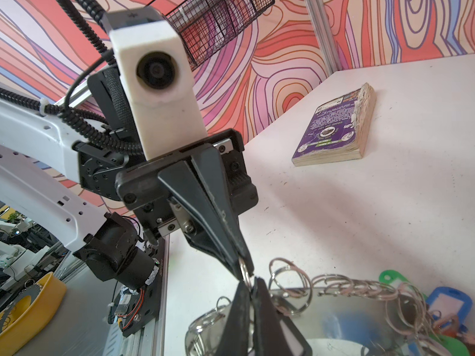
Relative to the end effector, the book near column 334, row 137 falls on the right.
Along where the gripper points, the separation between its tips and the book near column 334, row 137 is 0.301 m.
